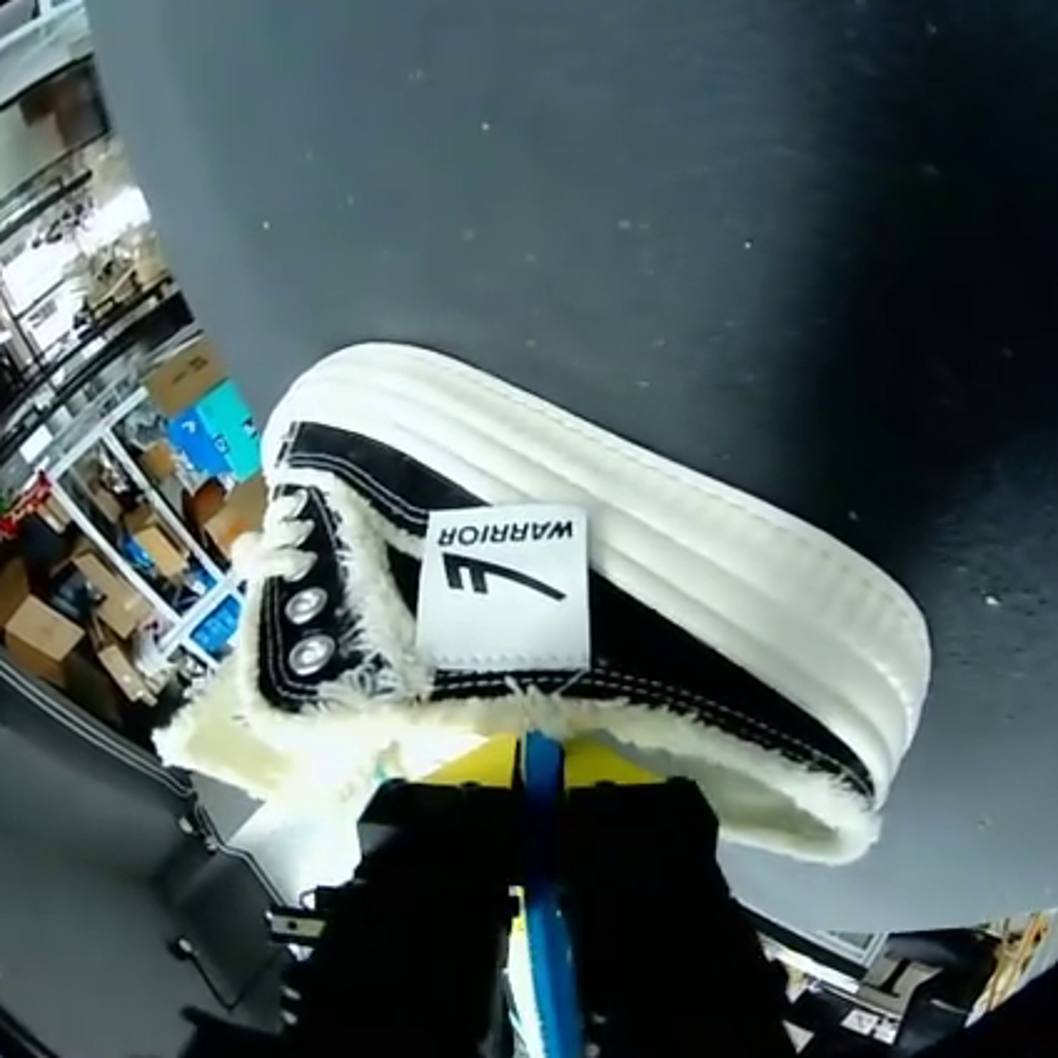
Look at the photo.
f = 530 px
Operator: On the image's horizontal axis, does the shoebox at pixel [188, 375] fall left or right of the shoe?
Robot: left
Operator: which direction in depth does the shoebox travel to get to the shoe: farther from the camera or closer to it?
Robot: closer
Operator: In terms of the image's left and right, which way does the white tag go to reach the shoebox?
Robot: left
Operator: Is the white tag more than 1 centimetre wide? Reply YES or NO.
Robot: YES
